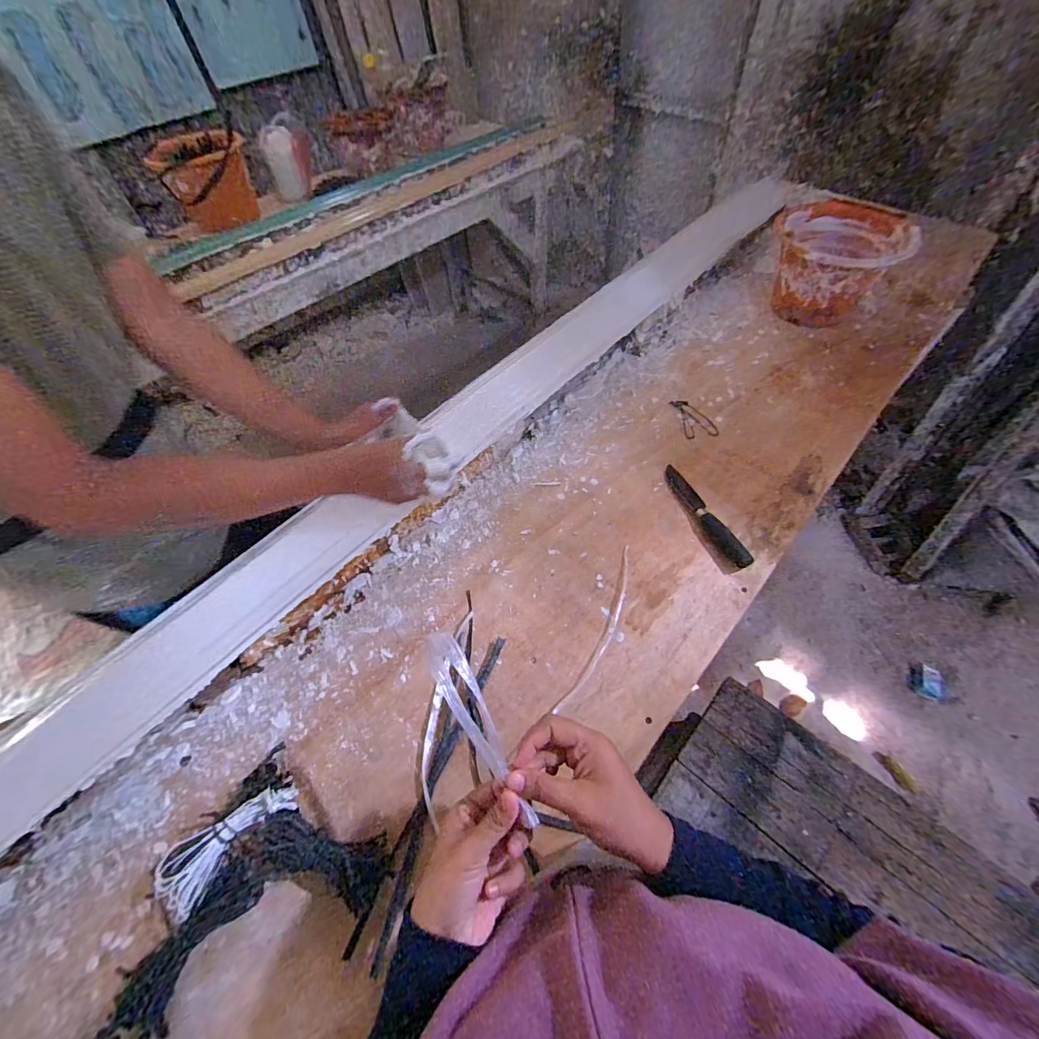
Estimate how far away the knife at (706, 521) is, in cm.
69.9
